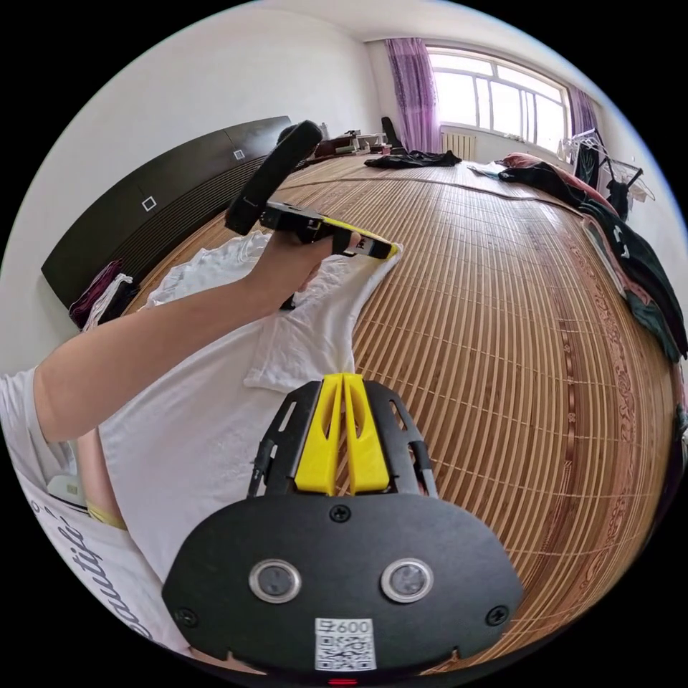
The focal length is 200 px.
Q1. Identify whichever of the point at (378,377) and the point at (342,190) lies farther from the camera.
A1. The point at (342,190) is farther.

Q2. How far apart are the point at (457,348) and the point at (337,334) in real space, point to point (inches)?
A2. Best guess: 7.0 inches.

Q3. Say how far the point at (342,190) is from the point at (430,305). Report lengths in inches.
A3. They're about 27.5 inches apart.

Q4. Need depth of the point at (337,334) from the camera. Report lengths in inches.
A4. Close to 12.0 inches.

Q5. Checking: how far is the point at (260,389) from the point at (427,420) (inches)?
A5. approx 9.2 inches

Q6. The point at (427,420) — depth (inches)?
A6. About 8.5 inches.

Q7. depth of the point at (430,305)
Report lengths in inches.
A7. It's about 11.8 inches away.

Q8. Along the viewing direction, how far away is the point at (260,389) (inches)?
A8. 11.2 inches or so.

